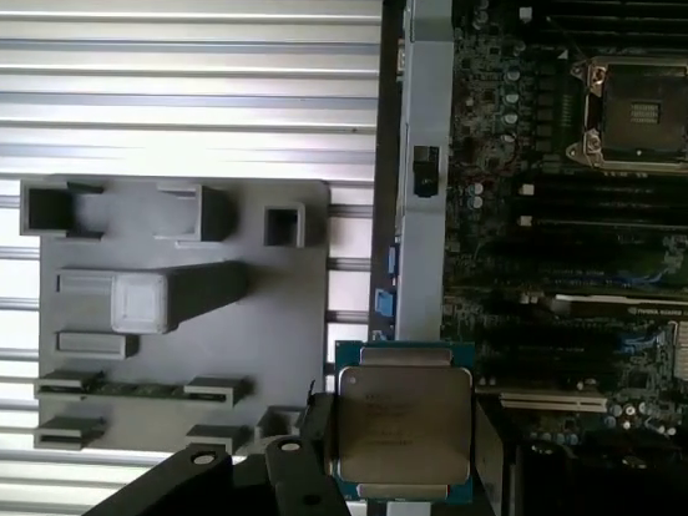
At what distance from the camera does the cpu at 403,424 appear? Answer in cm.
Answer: 15.6 centimetres
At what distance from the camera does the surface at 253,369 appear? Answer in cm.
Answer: 37.0 centimetres
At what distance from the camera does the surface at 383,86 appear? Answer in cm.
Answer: 34.3 centimetres
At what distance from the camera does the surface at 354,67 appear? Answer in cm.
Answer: 36.2 centimetres
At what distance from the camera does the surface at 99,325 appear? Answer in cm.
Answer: 37.8 centimetres
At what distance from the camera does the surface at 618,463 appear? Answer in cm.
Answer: 10.7 centimetres
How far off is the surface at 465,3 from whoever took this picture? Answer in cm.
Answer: 33.4 centimetres
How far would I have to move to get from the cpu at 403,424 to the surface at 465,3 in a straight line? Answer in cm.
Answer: 29.6 centimetres
